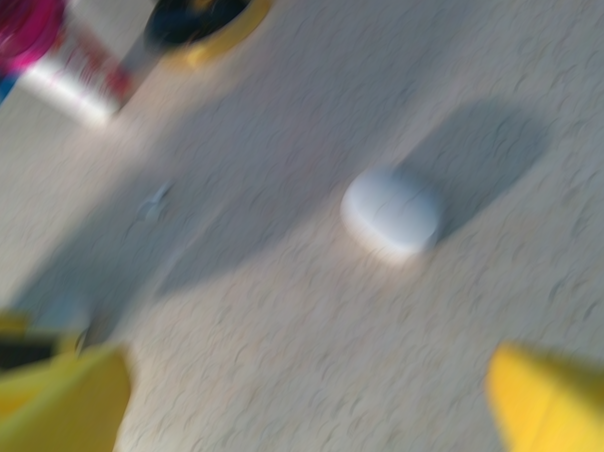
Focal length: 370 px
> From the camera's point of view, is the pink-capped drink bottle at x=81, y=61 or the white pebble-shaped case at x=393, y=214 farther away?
the pink-capped drink bottle
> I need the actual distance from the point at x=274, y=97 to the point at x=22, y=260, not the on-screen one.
30.3cm
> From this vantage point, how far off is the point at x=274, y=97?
31.8cm
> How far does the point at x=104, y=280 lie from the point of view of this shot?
31.2cm
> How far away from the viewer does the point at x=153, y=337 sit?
26.8cm
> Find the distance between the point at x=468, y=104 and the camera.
24.3cm
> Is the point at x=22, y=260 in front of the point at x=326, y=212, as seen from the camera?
no
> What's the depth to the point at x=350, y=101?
28.4cm
